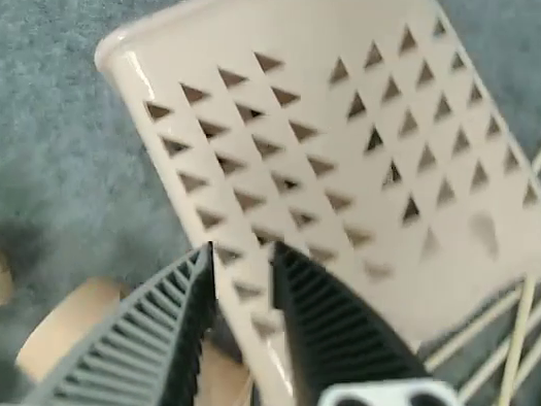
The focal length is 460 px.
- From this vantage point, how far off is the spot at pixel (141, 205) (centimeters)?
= 24.5
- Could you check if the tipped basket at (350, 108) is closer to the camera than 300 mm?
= Yep.
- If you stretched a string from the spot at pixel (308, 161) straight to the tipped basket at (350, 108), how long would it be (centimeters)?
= 3.0
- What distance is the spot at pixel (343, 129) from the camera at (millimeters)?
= 198
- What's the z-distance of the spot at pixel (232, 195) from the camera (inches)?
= 7.4
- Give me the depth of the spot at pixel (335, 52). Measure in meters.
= 0.200
